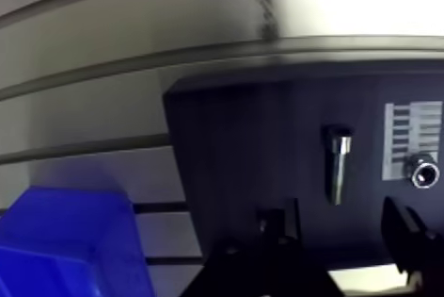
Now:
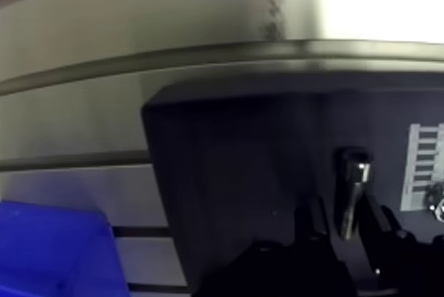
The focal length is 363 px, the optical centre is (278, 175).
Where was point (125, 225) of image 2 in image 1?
[145, 202]
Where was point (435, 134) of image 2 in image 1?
[407, 111]
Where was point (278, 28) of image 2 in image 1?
[272, 29]
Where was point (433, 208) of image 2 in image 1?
[410, 176]
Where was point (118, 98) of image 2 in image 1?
[140, 90]
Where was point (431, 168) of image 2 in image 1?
[406, 141]
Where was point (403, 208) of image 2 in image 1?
[384, 178]
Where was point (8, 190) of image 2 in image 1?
[37, 176]
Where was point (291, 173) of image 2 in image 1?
[287, 149]
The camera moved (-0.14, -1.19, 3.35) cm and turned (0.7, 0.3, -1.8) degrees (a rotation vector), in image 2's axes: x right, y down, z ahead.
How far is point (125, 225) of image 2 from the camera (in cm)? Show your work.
Match in image 1: (145, 202)
Lens distortion: too large to triangulate
Estimated depth ≈ 20.5 cm
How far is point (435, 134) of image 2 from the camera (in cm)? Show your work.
Match in image 1: (407, 111)
Lens distortion: too large to triangulate
Estimated depth ≈ 16.4 cm
